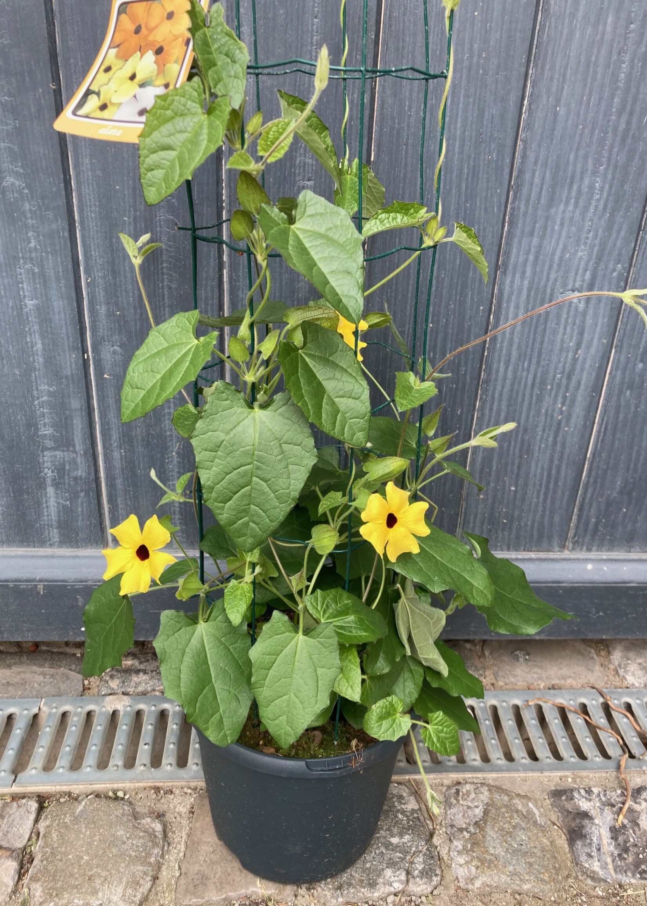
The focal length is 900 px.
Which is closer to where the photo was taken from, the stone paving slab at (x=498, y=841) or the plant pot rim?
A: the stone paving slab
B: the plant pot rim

B

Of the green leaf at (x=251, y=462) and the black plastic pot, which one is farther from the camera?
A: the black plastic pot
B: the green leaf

A

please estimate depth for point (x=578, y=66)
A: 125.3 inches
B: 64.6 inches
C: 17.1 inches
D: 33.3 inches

D

